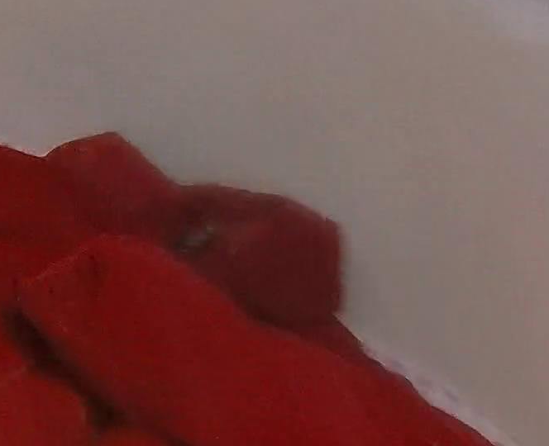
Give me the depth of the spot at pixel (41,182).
Approx. 37.8 cm.
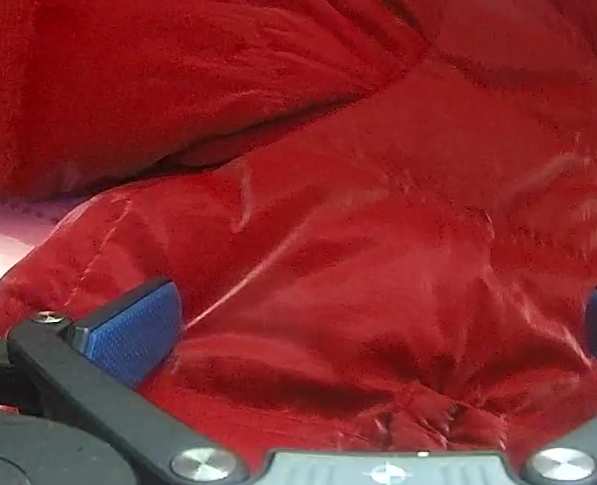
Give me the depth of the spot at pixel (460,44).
Approx. 29.4 cm.
